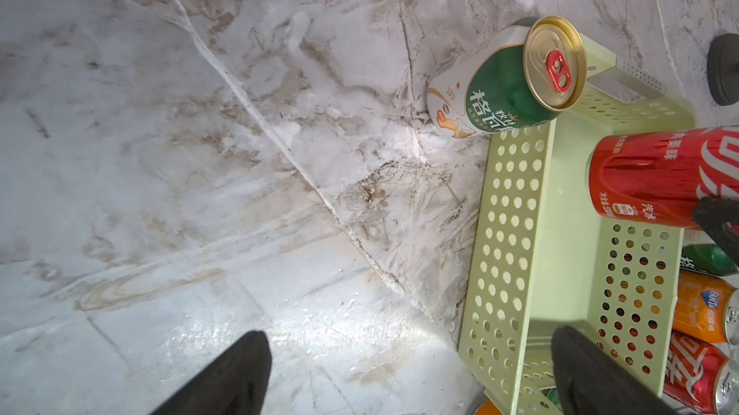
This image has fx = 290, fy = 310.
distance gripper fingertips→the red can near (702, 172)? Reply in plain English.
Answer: I estimate 0.191 metres.
